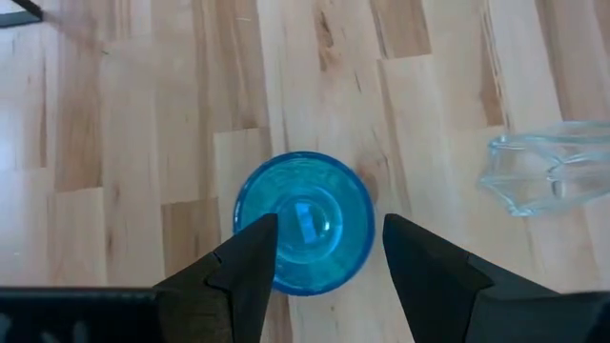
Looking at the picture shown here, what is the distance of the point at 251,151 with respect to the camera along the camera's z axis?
0.772 feet

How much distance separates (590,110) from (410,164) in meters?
0.145

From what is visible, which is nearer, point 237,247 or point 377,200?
point 237,247

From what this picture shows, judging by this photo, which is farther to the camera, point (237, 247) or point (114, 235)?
point (114, 235)

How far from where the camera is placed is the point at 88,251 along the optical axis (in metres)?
0.229

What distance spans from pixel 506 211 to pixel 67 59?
363 mm

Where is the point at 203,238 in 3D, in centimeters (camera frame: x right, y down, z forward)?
(-7.6, 4.7, 22.8)

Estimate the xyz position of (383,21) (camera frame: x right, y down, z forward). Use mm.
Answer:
(61, -123, 246)

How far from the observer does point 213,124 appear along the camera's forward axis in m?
0.239

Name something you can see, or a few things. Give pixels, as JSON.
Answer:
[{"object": "small blue vase", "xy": [305, 221]}]

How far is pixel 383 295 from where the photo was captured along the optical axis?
22.0 cm

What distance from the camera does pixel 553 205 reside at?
0.738 ft

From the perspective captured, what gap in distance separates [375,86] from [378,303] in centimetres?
16.2

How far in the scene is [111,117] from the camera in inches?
9.49

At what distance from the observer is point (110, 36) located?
250 mm

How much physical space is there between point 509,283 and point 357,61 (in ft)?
0.697

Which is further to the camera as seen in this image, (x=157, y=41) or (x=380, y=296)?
(x=157, y=41)

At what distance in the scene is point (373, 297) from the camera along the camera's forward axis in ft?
0.722
